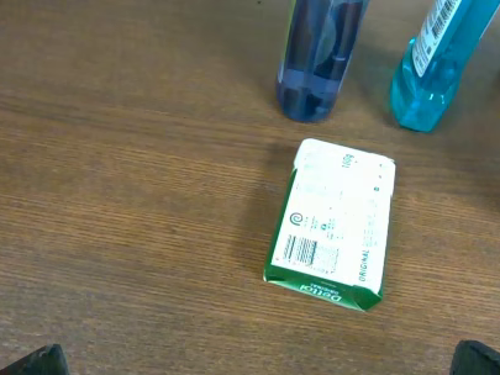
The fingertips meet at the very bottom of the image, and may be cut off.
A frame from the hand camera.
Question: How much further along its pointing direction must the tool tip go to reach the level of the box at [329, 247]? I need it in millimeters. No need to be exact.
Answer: 99 millimeters

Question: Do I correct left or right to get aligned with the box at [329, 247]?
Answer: Right

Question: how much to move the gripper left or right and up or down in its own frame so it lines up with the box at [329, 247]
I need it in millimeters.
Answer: Right: 31 millimeters; down: 24 millimeters

